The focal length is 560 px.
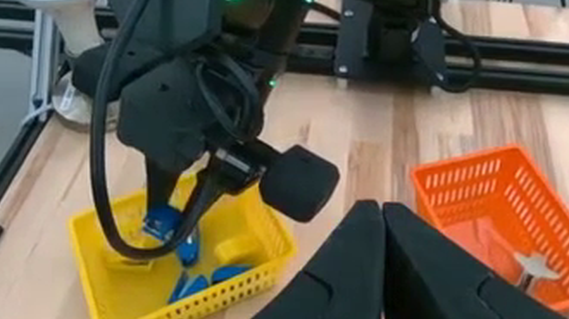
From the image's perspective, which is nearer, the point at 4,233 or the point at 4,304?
the point at 4,304

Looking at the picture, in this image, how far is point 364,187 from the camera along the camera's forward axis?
545 millimetres

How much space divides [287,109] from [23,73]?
1.542 meters

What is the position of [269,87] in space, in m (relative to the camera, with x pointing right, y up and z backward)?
(-0.008, 0.046, -0.352)

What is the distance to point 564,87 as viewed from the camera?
61.5 centimetres

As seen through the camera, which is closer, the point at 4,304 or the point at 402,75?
the point at 4,304

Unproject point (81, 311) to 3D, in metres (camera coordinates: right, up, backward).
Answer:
(-0.162, -0.122, -0.472)

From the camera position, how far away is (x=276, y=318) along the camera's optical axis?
0.064m

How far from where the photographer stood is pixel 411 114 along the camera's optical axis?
60.7cm

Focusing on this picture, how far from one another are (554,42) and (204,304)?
53.4cm

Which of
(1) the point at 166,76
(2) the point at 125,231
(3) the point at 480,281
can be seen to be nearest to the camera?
(3) the point at 480,281

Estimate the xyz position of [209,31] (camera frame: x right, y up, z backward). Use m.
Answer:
(-0.034, 0.059, -0.259)

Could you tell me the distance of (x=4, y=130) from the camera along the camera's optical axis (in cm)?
171.4

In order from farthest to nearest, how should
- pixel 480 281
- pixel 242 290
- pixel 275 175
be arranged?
pixel 242 290, pixel 275 175, pixel 480 281

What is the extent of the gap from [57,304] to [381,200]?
0.293m

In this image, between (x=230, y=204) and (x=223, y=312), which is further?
(x=230, y=204)

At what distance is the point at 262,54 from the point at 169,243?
147mm

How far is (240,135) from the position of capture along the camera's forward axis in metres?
0.317

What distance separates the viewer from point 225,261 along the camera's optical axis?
47.3 cm

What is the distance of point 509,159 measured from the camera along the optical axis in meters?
0.500

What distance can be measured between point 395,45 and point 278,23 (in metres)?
0.313

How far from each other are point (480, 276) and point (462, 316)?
0.011m

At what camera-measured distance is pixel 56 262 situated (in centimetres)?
50.1
